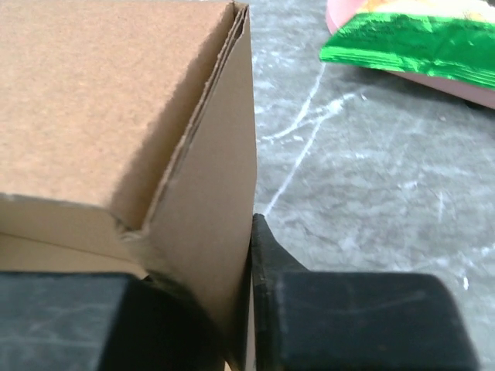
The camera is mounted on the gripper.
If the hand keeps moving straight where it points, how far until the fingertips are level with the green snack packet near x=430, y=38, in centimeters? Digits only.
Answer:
15.8
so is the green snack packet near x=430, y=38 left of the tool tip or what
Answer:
Nope.
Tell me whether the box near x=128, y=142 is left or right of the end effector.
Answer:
left
